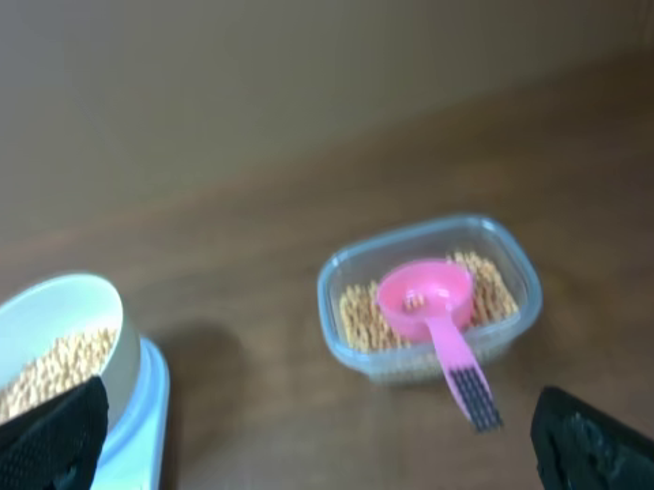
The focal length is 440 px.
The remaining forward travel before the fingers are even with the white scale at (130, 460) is 6.8 inches.
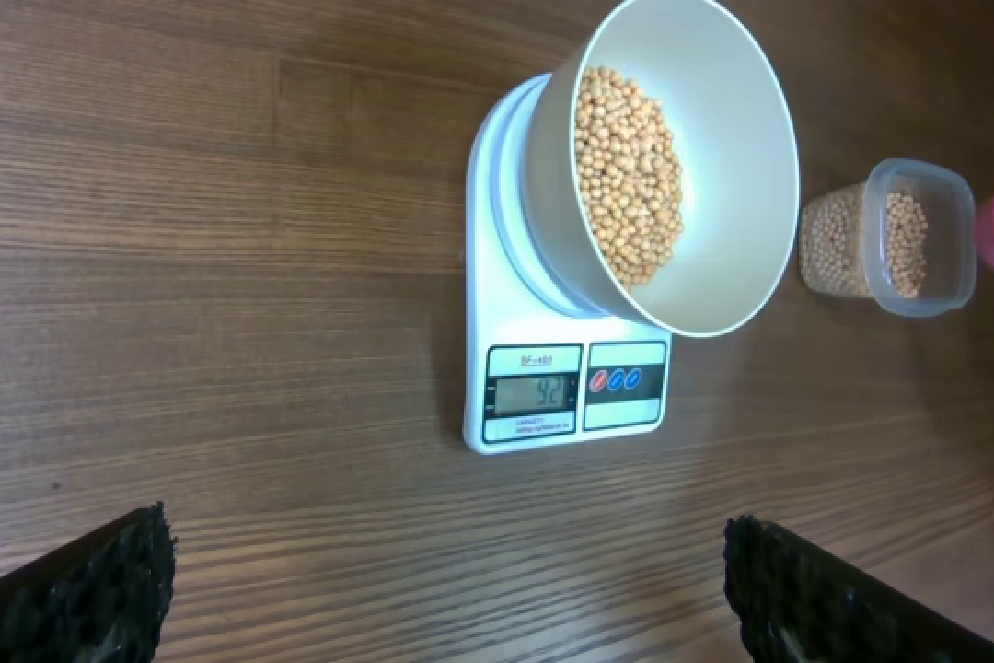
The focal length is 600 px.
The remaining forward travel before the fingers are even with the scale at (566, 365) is 9.3 inches.
